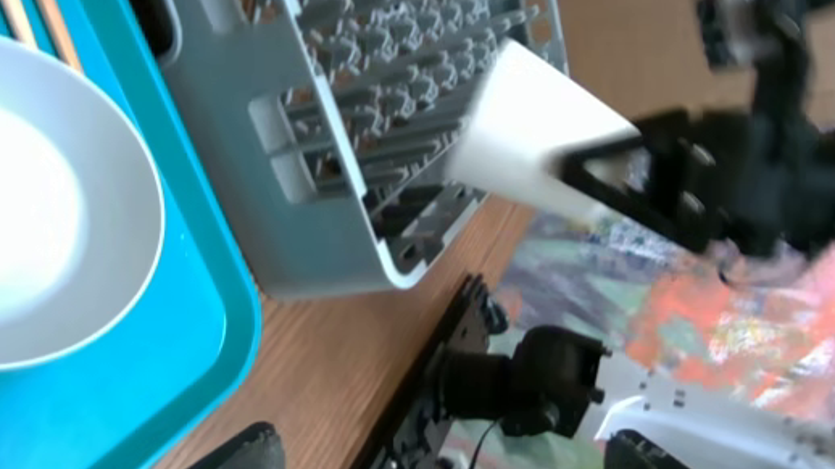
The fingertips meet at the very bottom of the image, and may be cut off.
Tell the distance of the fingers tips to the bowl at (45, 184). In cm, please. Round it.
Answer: roughly 24 centimeters
